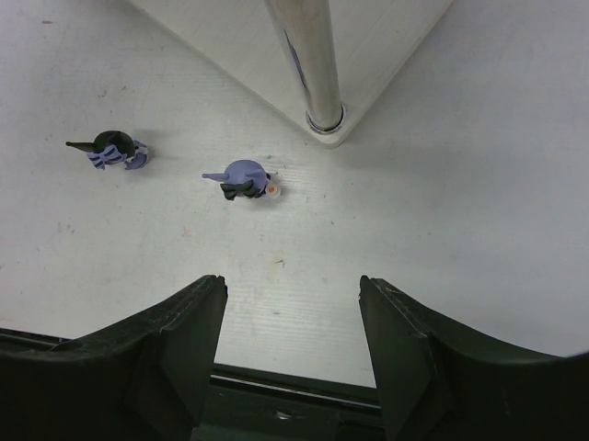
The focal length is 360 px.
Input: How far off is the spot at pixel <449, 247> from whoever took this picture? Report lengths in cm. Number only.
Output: 31.9
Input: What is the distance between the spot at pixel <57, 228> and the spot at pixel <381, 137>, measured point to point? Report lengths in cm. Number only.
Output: 35.2
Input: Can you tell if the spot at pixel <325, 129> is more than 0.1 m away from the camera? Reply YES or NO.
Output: YES.
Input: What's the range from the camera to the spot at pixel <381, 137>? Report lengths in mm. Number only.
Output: 333
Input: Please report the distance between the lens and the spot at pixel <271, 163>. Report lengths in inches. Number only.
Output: 13.8
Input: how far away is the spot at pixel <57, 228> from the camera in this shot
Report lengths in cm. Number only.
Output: 39.0
